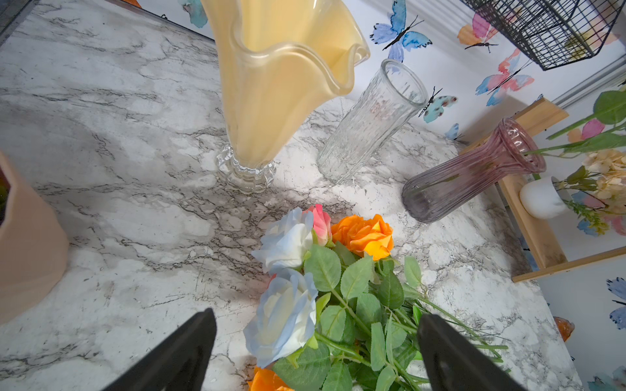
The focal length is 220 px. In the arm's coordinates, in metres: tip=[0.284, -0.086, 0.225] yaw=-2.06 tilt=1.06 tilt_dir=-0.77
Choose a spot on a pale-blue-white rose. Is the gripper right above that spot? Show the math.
Pale-blue-white rose: at (279, 330)
Going straight down, the gripper lands at: (257, 329)
Gap right in the picture ≈ 0.013 m
Gap up in the picture ≈ -0.001 m
Picture right, in the arm's axes = (cos(yaw), sin(yaw)) = (cos(-2.06), sin(-2.06)) = (-0.470, -0.883)
Picture up, in the arm's axes = (-sin(yaw), cos(yaw)) = (0.883, -0.470)
Move = gap right × picture right + gap up × picture up = 0.013 × (-0.470, -0.883) + (-0.001) × (0.883, -0.470) = (-0.007, -0.011) m
Goal = tip + move = (0.284, -0.086) + (-0.007, -0.011) = (0.277, -0.097) m
Distance to move = √((-0.007)² + (-0.011)²) = 0.013 m
Lined up (within 0.02 m)? 0.013 < 0.02, so yes
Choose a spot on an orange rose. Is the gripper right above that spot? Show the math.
Orange rose: at (364, 235)
Going straight down, the gripper lands at: (257, 329)
Gap right in the picture ≈ 0.127 m
Gap up in the picture ≈ 0.102 m
Picture right, in the arm's axes = (cos(yaw), sin(yaw)) = (cos(-2.06), sin(-2.06)) = (-0.470, -0.883)
Picture up, in the arm's axes = (-sin(yaw), cos(yaw)) = (0.883, -0.470)
Move = gap right × picture right + gap up × picture up = 0.127 × (-0.470, -0.883) + 0.102 × (0.883, -0.470) = (0.030, -0.160) m
Goal = tip + move = (0.284, -0.086) + (0.030, -0.160) = (0.314, -0.246) m
Distance to move = √(0.030² + (-0.160)²) = 0.163 m
Lined up (within 0.02 m)? 0.163 ≥ 0.02, so no
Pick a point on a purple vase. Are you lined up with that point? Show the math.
Purple vase: at (438, 190)
Going straight down, the gripper lands at: (257, 329)
Gap right in the picture ≈ 0.312 m
Gap up in the picture ≈ 0.216 m
Picture right, in the arm's axes = (cos(yaw), sin(yaw)) = (cos(-2.06), sin(-2.06)) = (-0.470, -0.883)
Picture up, in the arm's axes = (-sin(yaw), cos(yaw)) = (0.883, -0.470)
Move = gap right × picture right + gap up × picture up = 0.312 × (-0.470, -0.883) + 0.216 × (0.883, -0.470) = (0.044, -0.377) m
Goal = tip + move = (0.284, -0.086) + (0.044, -0.377) = (0.328, -0.463) m
Distance to move = √(0.044² + (-0.377)²) = 0.380 m
Lined up (within 0.02 m)? 0.380 ≥ 0.02, so no
